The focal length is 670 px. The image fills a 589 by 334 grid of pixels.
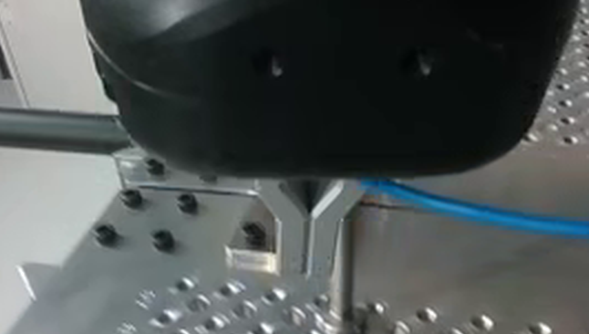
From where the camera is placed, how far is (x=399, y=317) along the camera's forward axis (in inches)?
10.14

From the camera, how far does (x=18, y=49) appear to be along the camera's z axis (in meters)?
1.778

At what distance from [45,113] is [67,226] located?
106.1 cm

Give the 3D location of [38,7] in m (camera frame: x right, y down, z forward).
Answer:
(-0.639, -0.398, 1.691)

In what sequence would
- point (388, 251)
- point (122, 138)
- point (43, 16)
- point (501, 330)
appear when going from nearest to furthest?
point (501, 330) < point (388, 251) < point (122, 138) < point (43, 16)

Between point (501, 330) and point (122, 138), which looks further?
point (122, 138)

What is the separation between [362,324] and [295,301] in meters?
0.028

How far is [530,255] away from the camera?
28.4 centimetres

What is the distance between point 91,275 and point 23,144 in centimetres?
23.1

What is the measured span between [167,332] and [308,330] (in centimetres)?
5.5

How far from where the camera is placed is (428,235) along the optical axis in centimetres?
29.9

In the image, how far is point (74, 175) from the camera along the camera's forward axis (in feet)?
5.391

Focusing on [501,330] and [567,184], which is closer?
[501,330]

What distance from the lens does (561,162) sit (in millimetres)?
342

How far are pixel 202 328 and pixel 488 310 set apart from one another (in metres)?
0.110

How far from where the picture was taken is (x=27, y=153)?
174.5cm

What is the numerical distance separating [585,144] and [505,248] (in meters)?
0.098

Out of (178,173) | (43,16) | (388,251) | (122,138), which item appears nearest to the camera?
(388,251)

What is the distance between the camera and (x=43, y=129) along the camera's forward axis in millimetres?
475

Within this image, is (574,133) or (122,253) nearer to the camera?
(122,253)

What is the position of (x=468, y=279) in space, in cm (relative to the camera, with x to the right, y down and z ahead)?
(7.0, 4.6, 27.4)

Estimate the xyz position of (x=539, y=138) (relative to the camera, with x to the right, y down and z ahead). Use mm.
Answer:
(127, -14, 362)

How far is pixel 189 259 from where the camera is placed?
293 millimetres
